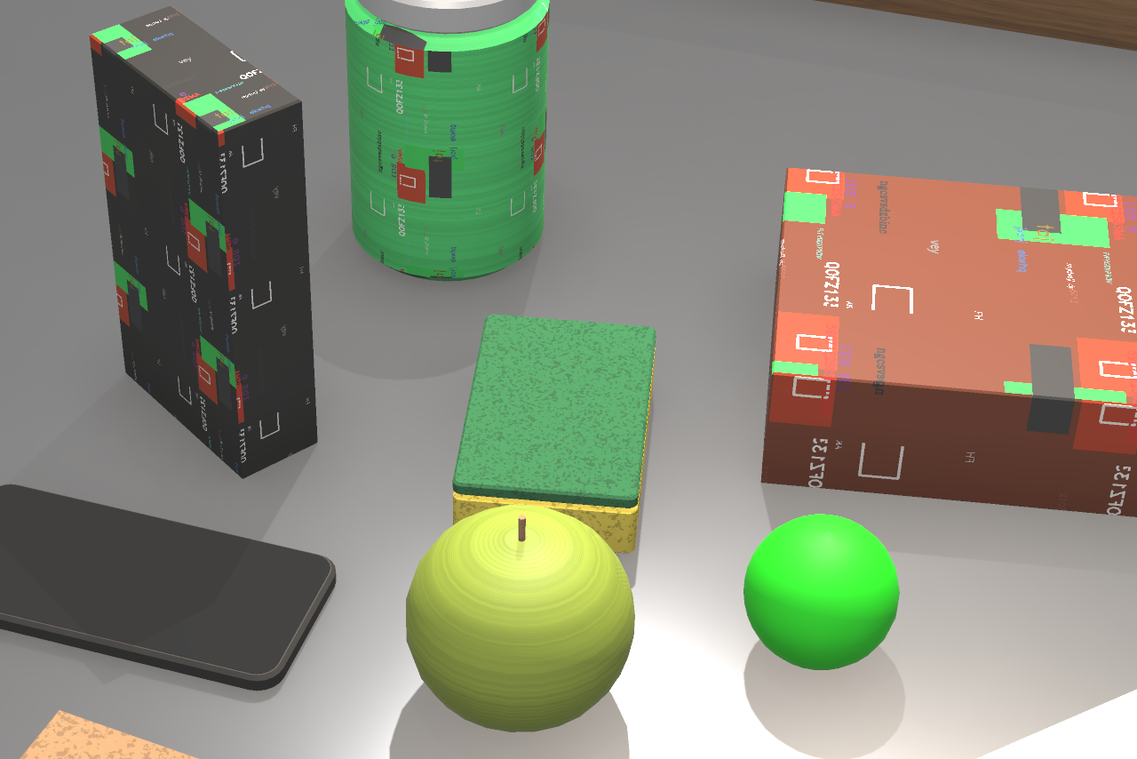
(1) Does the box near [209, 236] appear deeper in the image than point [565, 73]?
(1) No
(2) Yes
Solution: (1)
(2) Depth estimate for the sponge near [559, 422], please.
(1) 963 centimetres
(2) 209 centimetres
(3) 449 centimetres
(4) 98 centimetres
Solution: (4)
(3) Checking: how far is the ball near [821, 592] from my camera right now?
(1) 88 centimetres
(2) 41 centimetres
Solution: (1)
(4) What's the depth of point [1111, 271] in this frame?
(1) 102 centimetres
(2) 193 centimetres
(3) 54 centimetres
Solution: (1)
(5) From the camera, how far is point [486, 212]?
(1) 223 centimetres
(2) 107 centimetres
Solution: (2)
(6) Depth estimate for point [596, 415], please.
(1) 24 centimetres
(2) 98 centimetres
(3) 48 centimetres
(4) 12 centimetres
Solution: (2)
